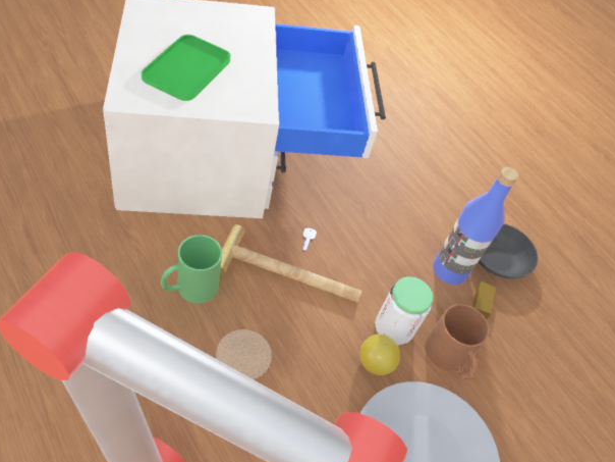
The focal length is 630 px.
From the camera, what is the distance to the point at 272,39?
1265 mm

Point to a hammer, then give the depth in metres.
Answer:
(280, 267), 1.240 metres

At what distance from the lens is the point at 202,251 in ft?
3.880

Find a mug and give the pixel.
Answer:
(464, 331)

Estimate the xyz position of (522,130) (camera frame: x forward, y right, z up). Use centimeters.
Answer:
(164.8, 55.6, 26.1)

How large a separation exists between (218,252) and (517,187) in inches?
30.36

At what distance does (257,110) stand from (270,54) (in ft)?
0.545

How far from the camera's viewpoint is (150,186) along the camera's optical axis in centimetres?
123.2

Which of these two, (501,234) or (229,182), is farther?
(501,234)

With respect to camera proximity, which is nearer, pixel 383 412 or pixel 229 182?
pixel 383 412

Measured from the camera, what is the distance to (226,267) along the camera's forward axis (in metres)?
1.225

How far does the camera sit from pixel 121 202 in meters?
1.267

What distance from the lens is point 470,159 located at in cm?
154.9

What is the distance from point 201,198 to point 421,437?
61.2 centimetres

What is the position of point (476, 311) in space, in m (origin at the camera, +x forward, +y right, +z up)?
(1.163, 0.306, -0.146)

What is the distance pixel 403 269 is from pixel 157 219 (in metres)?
0.519

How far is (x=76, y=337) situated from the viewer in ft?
1.818

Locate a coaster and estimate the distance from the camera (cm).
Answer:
[245,353], 114.0 cm

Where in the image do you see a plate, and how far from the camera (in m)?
(439, 455), 1.089 m

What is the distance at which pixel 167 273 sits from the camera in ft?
3.649
